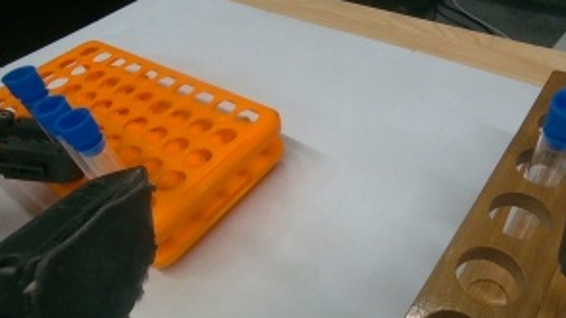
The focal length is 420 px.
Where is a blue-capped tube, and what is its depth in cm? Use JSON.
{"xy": [77, 126], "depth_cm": 18.5}
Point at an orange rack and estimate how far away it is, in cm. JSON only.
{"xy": [187, 130], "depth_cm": 28.4}
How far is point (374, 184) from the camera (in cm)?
29.3
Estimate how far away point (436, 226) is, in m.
0.262
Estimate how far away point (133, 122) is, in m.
0.301
